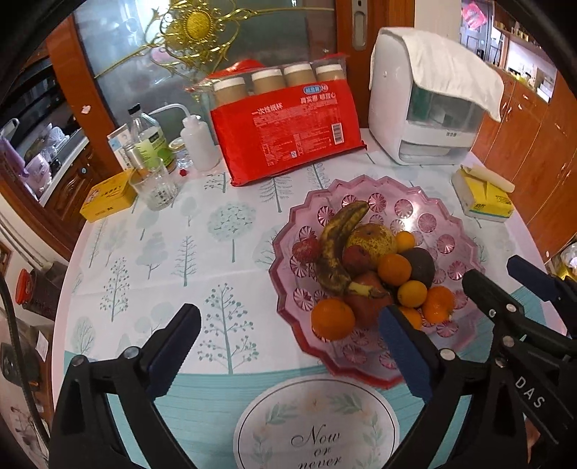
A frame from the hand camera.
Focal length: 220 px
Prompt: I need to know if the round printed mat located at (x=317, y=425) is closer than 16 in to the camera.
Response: yes

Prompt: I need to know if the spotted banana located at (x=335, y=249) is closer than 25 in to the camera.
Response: yes

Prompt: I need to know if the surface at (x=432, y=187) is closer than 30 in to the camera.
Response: yes

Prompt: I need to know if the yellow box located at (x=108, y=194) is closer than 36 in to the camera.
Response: yes

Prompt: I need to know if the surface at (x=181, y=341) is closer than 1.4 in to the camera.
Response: no

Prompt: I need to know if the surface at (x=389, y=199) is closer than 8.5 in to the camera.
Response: no

